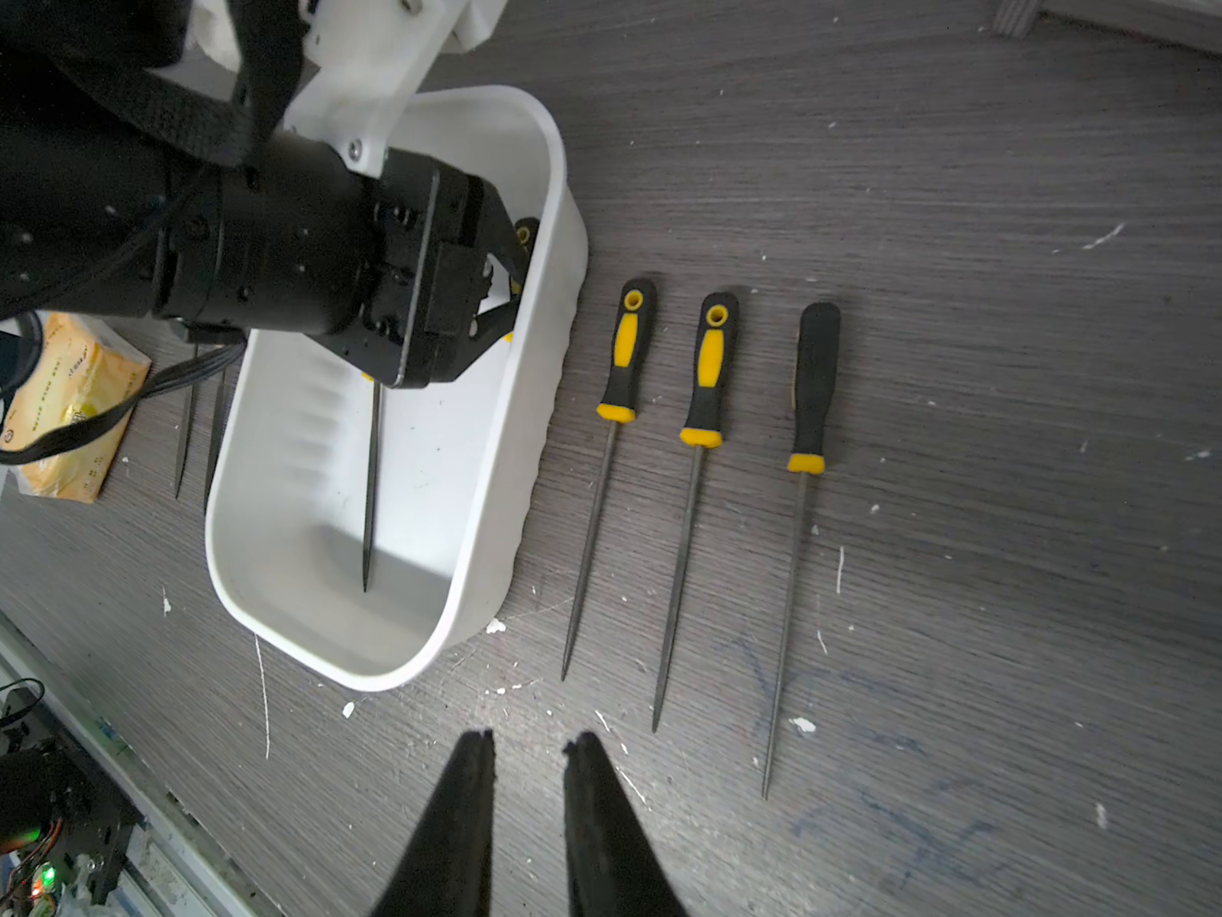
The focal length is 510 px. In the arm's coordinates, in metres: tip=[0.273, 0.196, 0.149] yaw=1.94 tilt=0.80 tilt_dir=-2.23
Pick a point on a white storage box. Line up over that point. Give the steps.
White storage box: at (465, 431)
Going straight down, the gripper lands at: (692, 656)
Offset right in the image ~ -0.113 m
Offset up in the image ~ 0.102 m
Image right, in the arm's axes = (cos(yaw), sin(yaw)) = (cos(1.94), sin(1.94)) = (-0.361, 0.933)
Image up, in the arm's axes = (-sin(yaw), cos(yaw)) = (-0.933, -0.361)
Move = offset right * image right + offset up * image up = -0.113 * (-0.361, 0.933) + 0.102 * (-0.933, -0.361) = (-0.054, -0.142) m
New position = tip + move = (0.273, 0.196) + (-0.054, -0.142) = (0.219, 0.054) m
Distance to move = sqrt((-0.054)**2 + (-0.142)**2) = 0.152 m
Lined up before moving (within 0.02 m)? 0.152 >= 0.02, so no
